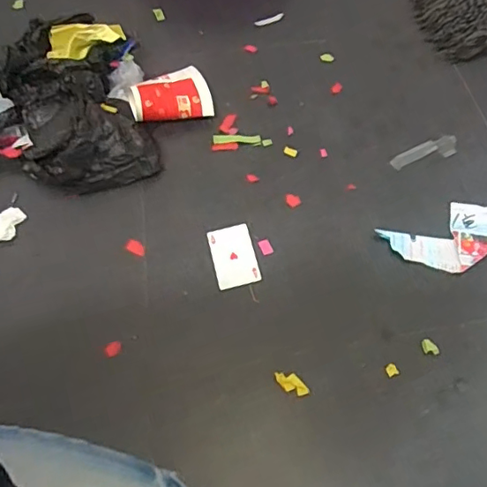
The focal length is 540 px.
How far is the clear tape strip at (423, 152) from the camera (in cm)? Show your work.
Edges: (389, 161), (456, 143)
True size ~ 11.4 cm
Size in pixels = sqrt((456 - 389)**2 + (161 - 143)**2) = 69 px
Depth = focal length * true size / size in pixels = 540 * 11.4 / 69 = 89.2 cm
